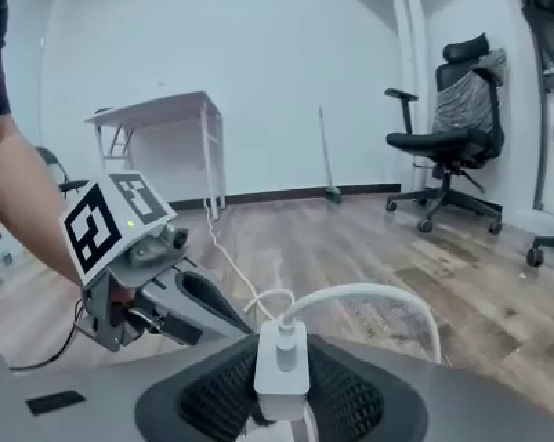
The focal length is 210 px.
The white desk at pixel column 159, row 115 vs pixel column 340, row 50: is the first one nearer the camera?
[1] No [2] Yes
2
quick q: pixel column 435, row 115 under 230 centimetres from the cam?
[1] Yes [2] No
1
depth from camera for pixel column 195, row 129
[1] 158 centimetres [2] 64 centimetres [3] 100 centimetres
1
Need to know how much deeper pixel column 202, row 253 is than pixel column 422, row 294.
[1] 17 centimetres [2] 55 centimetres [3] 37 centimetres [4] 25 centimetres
3
